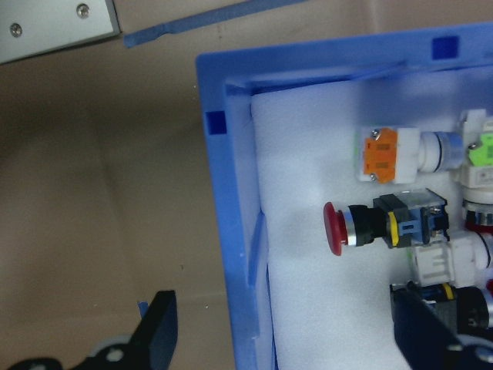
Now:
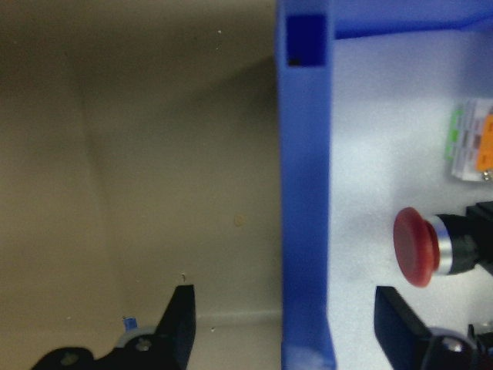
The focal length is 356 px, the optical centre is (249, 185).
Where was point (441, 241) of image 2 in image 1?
[347, 224]
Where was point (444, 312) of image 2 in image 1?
[370, 277]
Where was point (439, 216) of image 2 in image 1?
[349, 206]
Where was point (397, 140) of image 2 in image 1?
[320, 156]
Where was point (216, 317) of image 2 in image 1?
[208, 296]
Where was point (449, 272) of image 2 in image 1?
[356, 245]
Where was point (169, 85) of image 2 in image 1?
[161, 126]
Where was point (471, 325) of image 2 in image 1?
[390, 285]
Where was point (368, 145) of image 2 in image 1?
[300, 161]
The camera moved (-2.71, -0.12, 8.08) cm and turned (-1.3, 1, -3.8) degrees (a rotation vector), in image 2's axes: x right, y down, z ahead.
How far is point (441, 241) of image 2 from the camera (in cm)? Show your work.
Match in image 1: (347, 224)
Lens distortion: small
Corrected for the turn = (347, 224) rotated by (1.3, -1, 3.8) degrees = (338, 222)
Shift in x = 338 - 441 = -103 px
Pixels from centre = 338 - 249 = 89 px
Depth = (focal length * move right - pixels from centre * move ahead) / shift = (356 * (-2.71) - 89 * 8.08) / (-103) = (-964.76 - 719.12) / (-103) = -1683.88 / (-103) = 16.3 cm
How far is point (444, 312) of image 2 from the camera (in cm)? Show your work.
Match in image 1: (370, 277)
Lens distortion: small
Corrected for the turn = (370, 277) rotated by (1.3, -1, 3.8) degrees = (356, 275)
Shift in x = 356 - 444 = -88 px
Pixels from centre = 356 - 249 = 107 px
Depth = (focal length * move right - pixels from centre * move ahead) / shift = (356 * (-2.71) - 107 * 8.08) / (-88) = (-964.76 - 864.56) / (-88) = -1829.32 / (-88) = 20.8 cm
